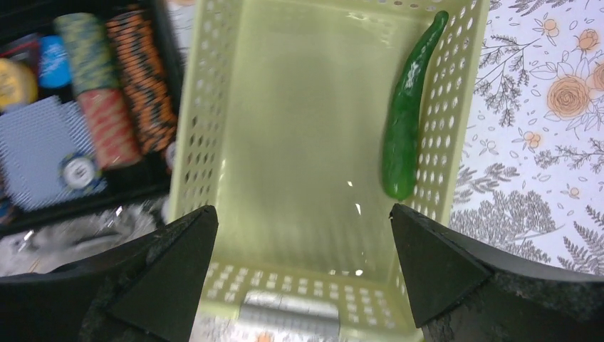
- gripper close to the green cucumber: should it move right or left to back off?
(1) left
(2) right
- 1
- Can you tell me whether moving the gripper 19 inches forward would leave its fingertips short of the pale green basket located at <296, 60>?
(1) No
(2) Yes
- 1
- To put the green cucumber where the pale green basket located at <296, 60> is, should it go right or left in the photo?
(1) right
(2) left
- 2
